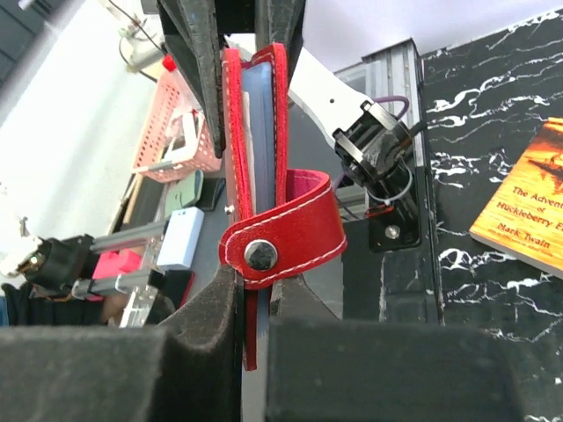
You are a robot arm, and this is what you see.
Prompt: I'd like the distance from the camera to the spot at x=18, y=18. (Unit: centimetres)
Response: 207.9 centimetres

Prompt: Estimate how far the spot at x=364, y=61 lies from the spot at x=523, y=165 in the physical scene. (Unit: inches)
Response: 15.5 inches

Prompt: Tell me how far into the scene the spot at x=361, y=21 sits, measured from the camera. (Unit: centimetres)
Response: 67.6 centimetres

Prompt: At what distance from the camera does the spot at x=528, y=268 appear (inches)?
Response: 16.1 inches

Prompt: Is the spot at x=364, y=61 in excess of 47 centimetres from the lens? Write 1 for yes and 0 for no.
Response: 1

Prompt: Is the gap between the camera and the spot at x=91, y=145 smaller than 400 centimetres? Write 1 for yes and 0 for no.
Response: 1

